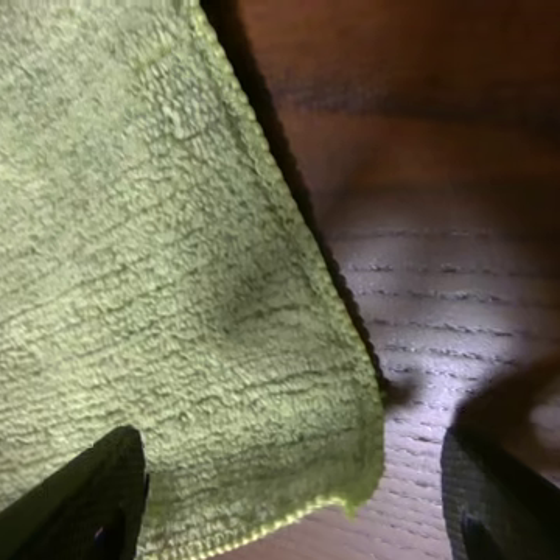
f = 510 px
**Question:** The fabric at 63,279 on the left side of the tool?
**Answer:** yep

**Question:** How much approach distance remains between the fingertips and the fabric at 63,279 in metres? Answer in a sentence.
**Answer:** Only counting the approach direction, the fabric at 63,279 is forward of the fingertip plane by 0.04 m.

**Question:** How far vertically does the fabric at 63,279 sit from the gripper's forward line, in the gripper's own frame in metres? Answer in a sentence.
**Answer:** In the eye-in-hand camera, the up/down gap between the gripper's aim and the fabric at 63,279 is 0.02 m up.

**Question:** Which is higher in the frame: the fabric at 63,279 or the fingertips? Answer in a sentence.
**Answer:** The fabric at 63,279 is higher in the frame.

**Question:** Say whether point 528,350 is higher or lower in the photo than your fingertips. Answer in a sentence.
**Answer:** In the photo, point 528,350 appears higher than the fingertips.

